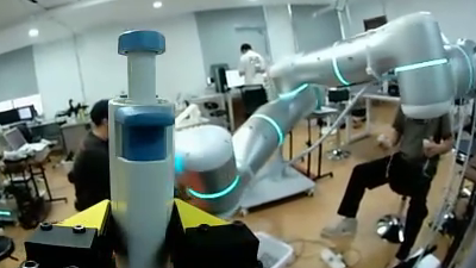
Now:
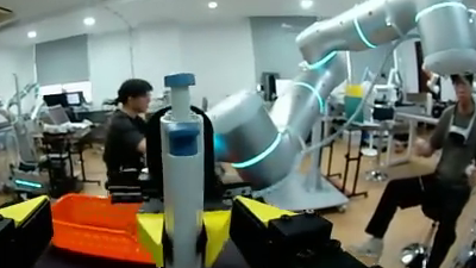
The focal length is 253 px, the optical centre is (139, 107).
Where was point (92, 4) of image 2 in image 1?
[36, 15]
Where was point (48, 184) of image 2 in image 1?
[16, 210]
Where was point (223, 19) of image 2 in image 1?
[168, 17]
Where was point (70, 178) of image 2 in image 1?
[37, 199]
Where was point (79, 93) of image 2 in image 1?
[30, 107]
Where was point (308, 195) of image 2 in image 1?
[274, 185]
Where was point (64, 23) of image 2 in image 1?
[9, 37]
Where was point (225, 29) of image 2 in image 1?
[171, 26]
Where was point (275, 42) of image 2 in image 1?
[222, 34]
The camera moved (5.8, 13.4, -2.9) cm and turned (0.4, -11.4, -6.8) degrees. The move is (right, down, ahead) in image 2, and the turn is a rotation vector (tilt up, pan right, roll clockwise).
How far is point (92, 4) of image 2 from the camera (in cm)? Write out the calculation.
Match in image 1: (36, 15)
Lens distortion: too large to triangulate
Depth by eye: about 385.6 cm
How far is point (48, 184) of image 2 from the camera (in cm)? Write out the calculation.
Match in image 1: (16, 210)
Lens distortion: too large to triangulate
Depth by eye: about 249.7 cm
